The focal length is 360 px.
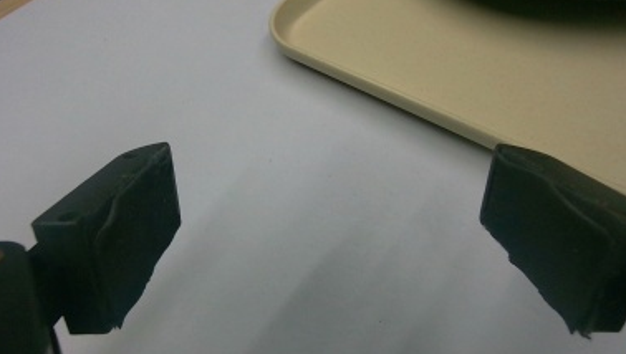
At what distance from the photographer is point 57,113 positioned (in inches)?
8.37

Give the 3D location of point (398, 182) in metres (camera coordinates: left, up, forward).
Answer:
(-0.036, -0.002, 0.152)

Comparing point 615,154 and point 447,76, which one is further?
point 447,76

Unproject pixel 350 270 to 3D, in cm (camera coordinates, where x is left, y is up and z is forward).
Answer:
(-1.4, -3.5, 13.4)

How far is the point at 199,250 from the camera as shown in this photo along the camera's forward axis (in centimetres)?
14.7

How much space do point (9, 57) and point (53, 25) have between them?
0.133 ft

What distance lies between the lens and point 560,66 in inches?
6.81

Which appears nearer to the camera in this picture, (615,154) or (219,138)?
(615,154)

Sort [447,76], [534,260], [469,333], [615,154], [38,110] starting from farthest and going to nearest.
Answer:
[38,110]
[447,76]
[615,154]
[469,333]
[534,260]

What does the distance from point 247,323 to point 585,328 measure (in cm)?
9.9

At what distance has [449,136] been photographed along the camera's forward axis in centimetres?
16.2

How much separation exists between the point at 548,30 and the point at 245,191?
0.176m

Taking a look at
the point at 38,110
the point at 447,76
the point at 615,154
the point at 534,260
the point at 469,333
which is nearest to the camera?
the point at 534,260

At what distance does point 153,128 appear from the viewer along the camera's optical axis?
0.192 metres

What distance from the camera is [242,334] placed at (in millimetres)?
126

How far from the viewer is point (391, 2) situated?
22.1cm

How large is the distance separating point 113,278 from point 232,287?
0.073m

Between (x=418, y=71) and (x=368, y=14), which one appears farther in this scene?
(x=368, y=14)

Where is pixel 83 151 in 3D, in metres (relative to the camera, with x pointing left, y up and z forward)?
(0.124, 0.014, 0.190)

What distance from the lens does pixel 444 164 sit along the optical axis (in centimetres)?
15.4

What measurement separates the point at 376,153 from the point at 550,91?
8.5 cm

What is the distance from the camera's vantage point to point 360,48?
200 millimetres

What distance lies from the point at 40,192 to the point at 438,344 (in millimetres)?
194
